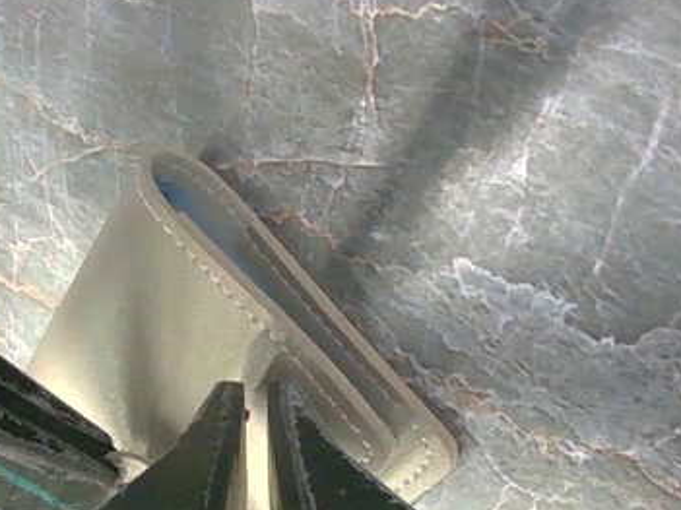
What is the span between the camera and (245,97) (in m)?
0.154

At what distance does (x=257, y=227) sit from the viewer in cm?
15.9

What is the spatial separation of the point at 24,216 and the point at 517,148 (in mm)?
128

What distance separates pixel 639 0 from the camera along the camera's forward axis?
0.115 meters

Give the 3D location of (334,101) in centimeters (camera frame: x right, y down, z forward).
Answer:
(-0.1, -2.6, 14.4)

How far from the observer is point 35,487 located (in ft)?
0.475

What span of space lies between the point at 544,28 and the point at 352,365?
65mm

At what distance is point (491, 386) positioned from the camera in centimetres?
14.2

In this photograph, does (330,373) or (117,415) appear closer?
(330,373)

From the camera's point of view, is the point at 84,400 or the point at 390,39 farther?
the point at 84,400

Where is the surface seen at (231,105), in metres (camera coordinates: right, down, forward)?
(-0.021, -0.028, 0.157)

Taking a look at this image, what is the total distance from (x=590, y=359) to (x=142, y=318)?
0.084 m

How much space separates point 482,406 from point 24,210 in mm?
123

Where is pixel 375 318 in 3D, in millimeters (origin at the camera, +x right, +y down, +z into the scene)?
(6, 12, 152)

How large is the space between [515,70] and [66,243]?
11.7cm

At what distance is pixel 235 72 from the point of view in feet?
0.506

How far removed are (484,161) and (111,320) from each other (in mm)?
83

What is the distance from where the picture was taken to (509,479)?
14.5 centimetres

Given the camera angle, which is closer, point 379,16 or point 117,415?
point 379,16

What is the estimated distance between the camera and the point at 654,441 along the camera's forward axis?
12.9cm

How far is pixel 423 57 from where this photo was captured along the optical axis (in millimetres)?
133
